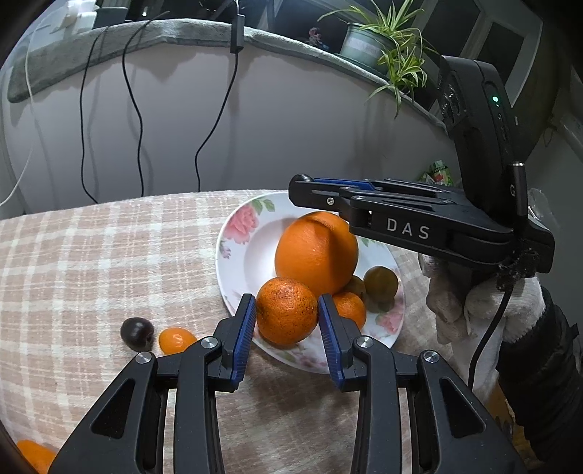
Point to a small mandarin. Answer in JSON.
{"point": [350, 308]}
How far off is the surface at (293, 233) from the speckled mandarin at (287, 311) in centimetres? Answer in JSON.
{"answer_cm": 6.6}
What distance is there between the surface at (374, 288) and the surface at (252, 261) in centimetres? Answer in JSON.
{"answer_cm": 10.7}
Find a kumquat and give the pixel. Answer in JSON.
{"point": [176, 340]}
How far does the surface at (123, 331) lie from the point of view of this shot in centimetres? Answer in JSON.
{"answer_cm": 11.0}
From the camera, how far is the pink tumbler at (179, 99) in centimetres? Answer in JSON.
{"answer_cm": null}
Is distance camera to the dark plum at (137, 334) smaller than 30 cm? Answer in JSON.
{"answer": true}
